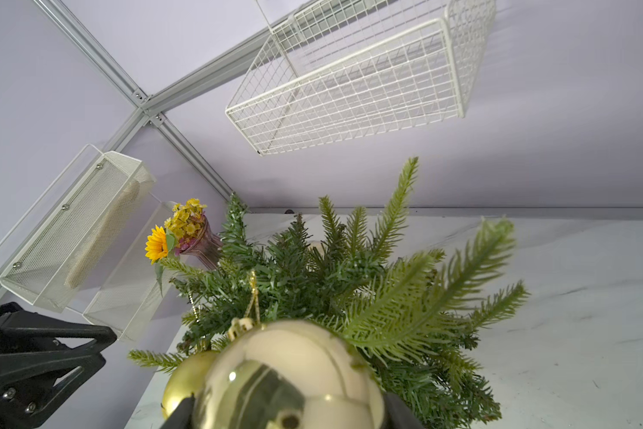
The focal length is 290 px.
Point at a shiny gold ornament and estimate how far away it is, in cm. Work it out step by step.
Pixel: (281, 405)
Edges: (192, 416), (385, 414)
Span in pixels = sqrt((385 - 192)^2 + (416 - 414)^2) = 193 px
Real span: about 5.0 cm
Depth = focal length * real span / span in pixels = 290 * 5.0 / 193 = 7.5 cm
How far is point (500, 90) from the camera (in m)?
0.383
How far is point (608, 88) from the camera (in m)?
0.333
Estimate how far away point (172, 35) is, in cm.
55.1
